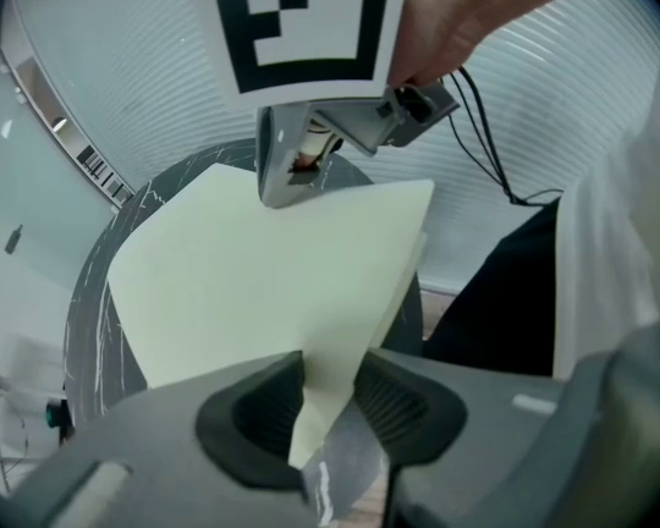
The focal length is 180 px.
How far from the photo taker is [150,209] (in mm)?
286

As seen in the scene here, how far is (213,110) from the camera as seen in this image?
1.115 feet

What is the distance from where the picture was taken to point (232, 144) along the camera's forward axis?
1.203 feet

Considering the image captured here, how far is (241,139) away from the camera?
1.233 feet
